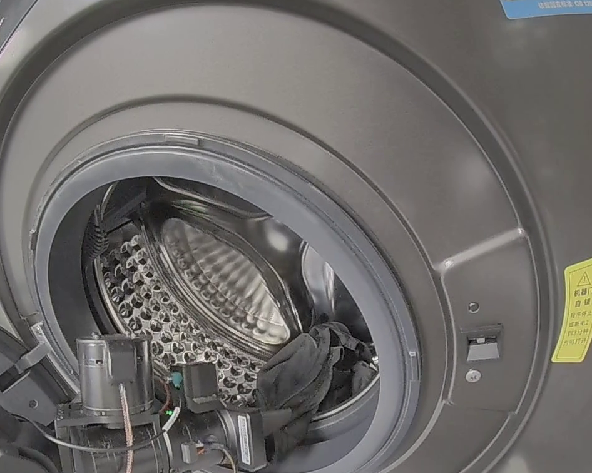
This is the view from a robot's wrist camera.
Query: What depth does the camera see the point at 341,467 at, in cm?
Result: around 21.5 cm
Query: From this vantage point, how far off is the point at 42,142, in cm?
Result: around 17.9 cm
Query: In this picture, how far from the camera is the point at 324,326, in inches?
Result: around 18.9 in
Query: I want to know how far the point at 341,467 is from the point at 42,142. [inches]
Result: around 12.8 in
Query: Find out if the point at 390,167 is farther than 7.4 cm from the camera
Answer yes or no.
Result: yes
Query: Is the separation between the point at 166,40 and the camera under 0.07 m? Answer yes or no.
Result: no
